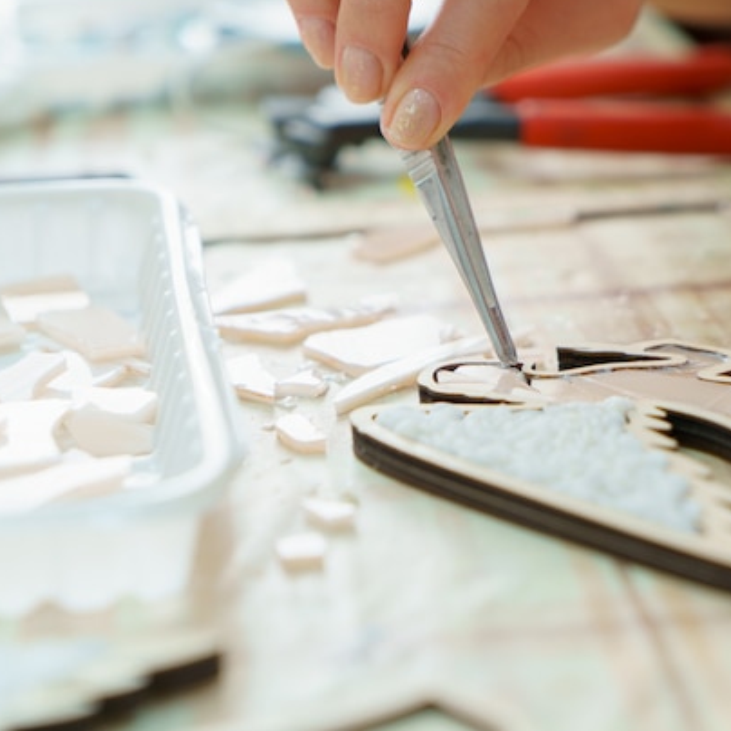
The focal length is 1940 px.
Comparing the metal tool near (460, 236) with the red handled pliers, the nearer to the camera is the metal tool.
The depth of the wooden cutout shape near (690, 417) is 15.9 inches.
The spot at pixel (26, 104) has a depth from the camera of 26.4 inches.
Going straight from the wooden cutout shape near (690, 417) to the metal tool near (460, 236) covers 2.9 inches.
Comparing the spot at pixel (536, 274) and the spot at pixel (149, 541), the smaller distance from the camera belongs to the spot at pixel (149, 541).
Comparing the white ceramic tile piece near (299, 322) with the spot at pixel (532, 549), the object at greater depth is the white ceramic tile piece near (299, 322).
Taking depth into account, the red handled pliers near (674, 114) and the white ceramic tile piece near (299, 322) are 7.2 inches apart.
